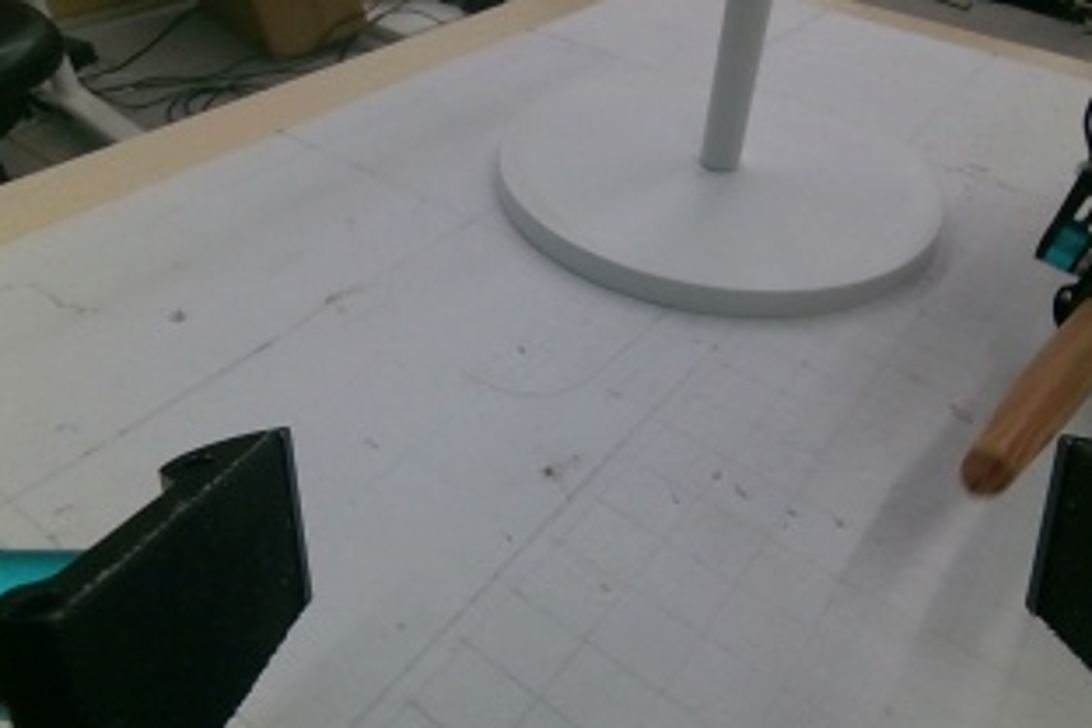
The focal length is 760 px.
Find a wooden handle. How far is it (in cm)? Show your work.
Location: (1069, 369)
Endpoints: (1025, 368), (1075, 407)
Apparent size = √((1075 - 1025)² + (407 - 368)²) = 63 px
Actual size ≈ 1.8 cm
Distance = focal length · actual size / apparent size = 760 · 1.8 / 63 = 21.7 cm
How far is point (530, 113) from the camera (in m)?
0.390
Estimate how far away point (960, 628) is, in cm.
20.7
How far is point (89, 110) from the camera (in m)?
1.553
